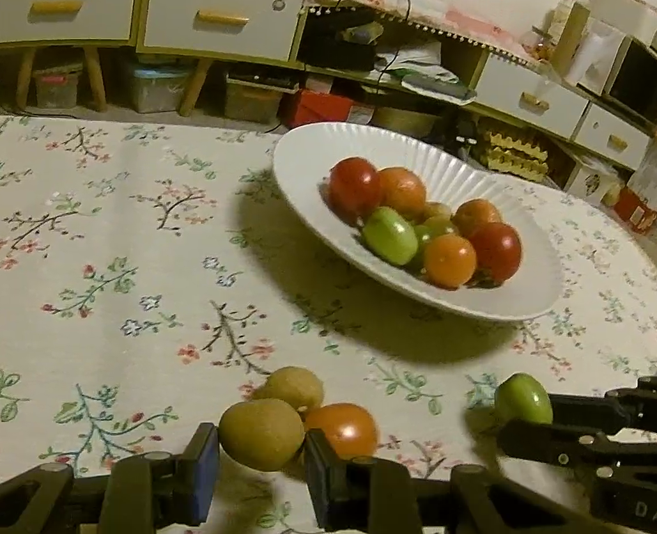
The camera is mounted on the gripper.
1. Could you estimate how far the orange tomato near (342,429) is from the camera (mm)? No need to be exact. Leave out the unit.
176
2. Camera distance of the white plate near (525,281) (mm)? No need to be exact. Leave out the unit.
301
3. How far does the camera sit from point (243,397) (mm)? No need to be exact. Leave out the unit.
201
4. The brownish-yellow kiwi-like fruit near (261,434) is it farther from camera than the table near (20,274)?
no
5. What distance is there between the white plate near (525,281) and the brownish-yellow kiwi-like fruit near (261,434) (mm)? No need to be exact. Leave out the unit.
227
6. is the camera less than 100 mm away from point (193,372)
no
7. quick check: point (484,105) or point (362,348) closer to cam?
point (362,348)
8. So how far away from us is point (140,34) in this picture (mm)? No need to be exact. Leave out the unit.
971
